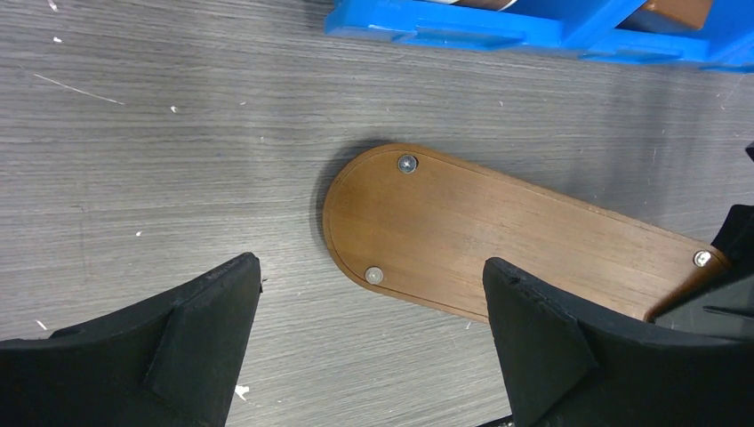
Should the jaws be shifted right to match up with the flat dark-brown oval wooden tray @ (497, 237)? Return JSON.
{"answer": true}
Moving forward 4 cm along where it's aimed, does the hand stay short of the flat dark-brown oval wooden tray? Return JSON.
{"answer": true}
